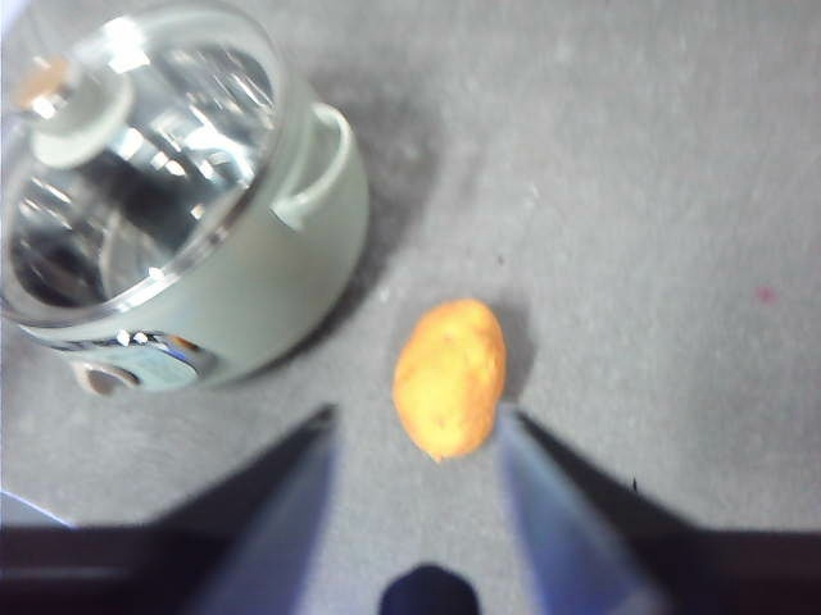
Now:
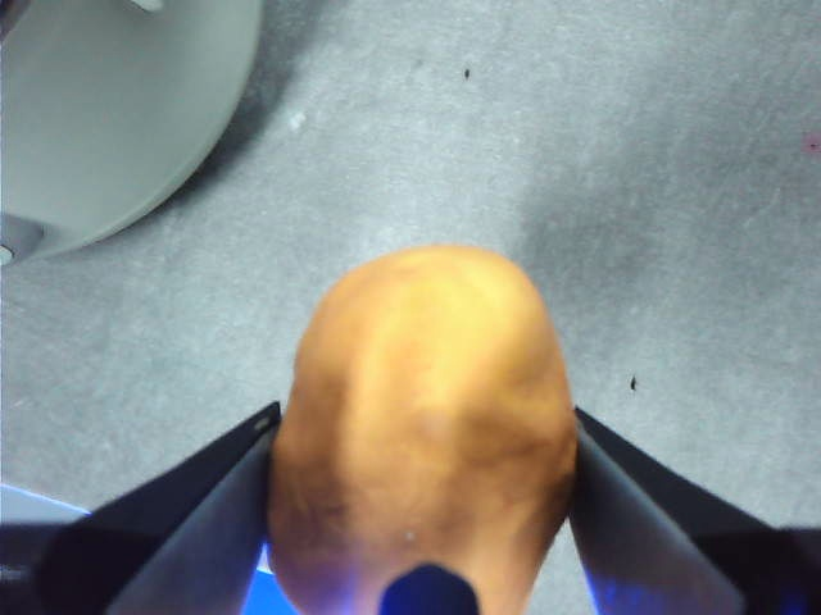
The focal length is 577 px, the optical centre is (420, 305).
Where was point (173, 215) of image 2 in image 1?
[299, 360]
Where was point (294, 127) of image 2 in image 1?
[383, 299]
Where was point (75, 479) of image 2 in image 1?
hidden
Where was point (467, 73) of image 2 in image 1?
[500, 260]
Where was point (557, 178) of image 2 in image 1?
[566, 325]
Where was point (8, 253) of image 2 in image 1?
[194, 372]
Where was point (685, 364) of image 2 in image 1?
[678, 467]
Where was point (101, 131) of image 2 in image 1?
[261, 295]
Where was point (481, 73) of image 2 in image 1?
[510, 259]
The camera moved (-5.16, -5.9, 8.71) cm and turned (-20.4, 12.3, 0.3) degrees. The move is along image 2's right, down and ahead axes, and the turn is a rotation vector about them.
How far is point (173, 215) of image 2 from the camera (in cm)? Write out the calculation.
Same point in image 1: (299, 360)
Lens distortion: small
Without the rotation = (299, 360) rotated by (20.4, -12.3, -0.3) degrees = (154, 147)
Shift in y = 147 - 215 = -68 px
Pixels from centre = 147 - 305 = -158 px
Depth = (focal length * move down - pixels from centre * move ahead) / shift = (577 * (-5.9) - (-158) * 8.71) / (-68) = (-3404.3 - (-1376.18)) / (-68) = -2028.12 / (-68) = 29.8 cm
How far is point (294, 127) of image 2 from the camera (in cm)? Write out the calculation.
Same point in image 1: (383, 299)
Lens distortion: small
Without the rotation = (383, 299) rotated by (20.4, -12.3, -0.3) degrees = (245, 79)
Shift in x = 245 - 294 = -49 px
Pixels from centre = 245 - 420 = -175 px
Depth = (focal length * move right - pixels from centre * move ahead) / shift = (577 * (-5.16) - (-175) * 8.71) / (-49) = (-2977.32 - (-1524.25)) / (-49) = -1453.07 / (-49) = 29.7 cm
